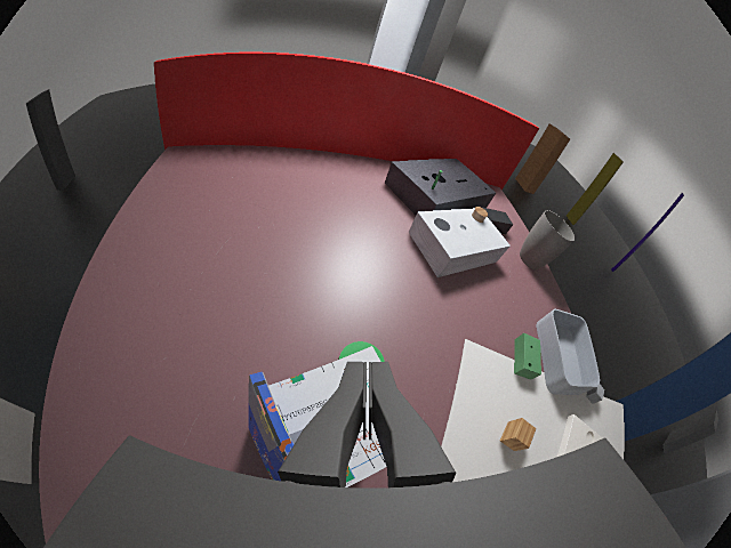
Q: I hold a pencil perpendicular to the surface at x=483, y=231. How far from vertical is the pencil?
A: Approximately 0 deg.
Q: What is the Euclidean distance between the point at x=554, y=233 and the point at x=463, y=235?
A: Approximately 0.19 m.
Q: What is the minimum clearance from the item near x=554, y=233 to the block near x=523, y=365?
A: Approximately 0.19 m.
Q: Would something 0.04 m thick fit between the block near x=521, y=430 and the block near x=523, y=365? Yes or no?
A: Yes.
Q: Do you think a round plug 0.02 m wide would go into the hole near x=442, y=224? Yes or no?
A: Yes.
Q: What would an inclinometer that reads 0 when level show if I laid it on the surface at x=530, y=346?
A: Approximately 1 deg.
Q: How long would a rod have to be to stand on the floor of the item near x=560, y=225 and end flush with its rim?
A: Approximately 0.11 m.
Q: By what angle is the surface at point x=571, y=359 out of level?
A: Approximately 1 deg.
